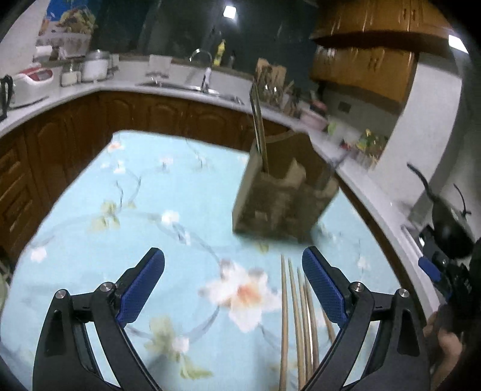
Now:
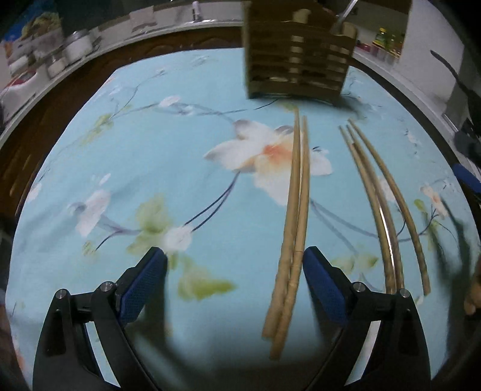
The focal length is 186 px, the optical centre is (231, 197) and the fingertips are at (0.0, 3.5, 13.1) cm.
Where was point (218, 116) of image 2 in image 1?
[208, 253]
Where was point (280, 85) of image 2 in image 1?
[260, 227]
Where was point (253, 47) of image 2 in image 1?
[251, 200]
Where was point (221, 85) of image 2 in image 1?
[214, 209]
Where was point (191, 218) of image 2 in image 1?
[187, 332]
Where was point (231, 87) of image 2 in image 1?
[221, 213]
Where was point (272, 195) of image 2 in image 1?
[239, 325]
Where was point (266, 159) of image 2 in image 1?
[238, 298]
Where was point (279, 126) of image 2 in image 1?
[251, 267]
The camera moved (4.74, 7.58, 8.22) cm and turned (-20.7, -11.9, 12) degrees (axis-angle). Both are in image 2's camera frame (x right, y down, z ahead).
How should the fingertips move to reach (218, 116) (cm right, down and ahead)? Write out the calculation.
In image 1: (208, 253)
Lens distortion: too large to triangulate
Depth by eye ≈ 20.6 cm
Right of the camera ≈ -1.5 cm
Down from the camera ≈ -9.6 cm
Offset = (right, down, depth) - fingertips = (-1.5, -9.6, 20.6) - (0.0, 3.5, 13.1) = (-1.5, -13.1, 7.5) cm
If I closed now, would that point be between the fingertips? no
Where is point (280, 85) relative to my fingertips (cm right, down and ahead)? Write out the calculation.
In image 1: (260, 227)
Lens distortion: too large to triangulate
Depth by eye ≈ 21.4 cm
Right of the camera ≈ 6.7 cm
Down from the camera ≈ -15.2 cm
Offset = (right, down, depth) - fingertips = (6.7, -15.2, 21.4) - (0.0, 3.5, 13.1) = (6.7, -18.7, 8.3) cm
If I closed now, would that point be between the fingertips? no
